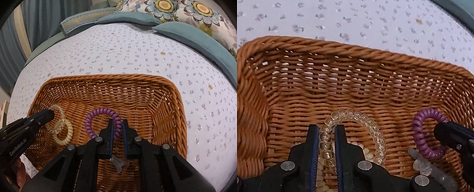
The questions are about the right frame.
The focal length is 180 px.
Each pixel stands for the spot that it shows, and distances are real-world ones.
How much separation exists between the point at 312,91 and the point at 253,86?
61 millimetres

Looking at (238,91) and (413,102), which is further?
(413,102)

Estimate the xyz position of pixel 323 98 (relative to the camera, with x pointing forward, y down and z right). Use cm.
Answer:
(18.4, 0.3, -3.2)

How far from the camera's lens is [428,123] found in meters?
0.206

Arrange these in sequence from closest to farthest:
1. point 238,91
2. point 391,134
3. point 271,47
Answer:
point 238,91
point 271,47
point 391,134

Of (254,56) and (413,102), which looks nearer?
(254,56)

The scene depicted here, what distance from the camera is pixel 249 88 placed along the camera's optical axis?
12.5 centimetres

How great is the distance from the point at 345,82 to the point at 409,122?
0.089 meters

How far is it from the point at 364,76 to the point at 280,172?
0.130 meters

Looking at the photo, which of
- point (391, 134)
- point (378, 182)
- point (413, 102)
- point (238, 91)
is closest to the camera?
point (378, 182)

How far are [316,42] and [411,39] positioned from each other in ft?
0.891

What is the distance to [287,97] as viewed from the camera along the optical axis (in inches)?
6.72

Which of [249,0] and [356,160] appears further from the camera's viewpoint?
[249,0]

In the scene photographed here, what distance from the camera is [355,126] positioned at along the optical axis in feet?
0.575

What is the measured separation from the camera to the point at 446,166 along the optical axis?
187 millimetres

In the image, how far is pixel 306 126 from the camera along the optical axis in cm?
16.3

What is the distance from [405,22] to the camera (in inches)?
15.43

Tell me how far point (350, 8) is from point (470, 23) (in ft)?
1.427

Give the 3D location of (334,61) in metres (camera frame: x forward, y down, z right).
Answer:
(0.163, -0.031, -0.019)

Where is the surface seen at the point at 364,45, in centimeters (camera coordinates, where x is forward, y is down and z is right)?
(26.9, -7.6, 1.4)

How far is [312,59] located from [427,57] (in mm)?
275

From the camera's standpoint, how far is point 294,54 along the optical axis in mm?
147

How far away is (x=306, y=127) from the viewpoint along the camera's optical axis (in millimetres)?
162
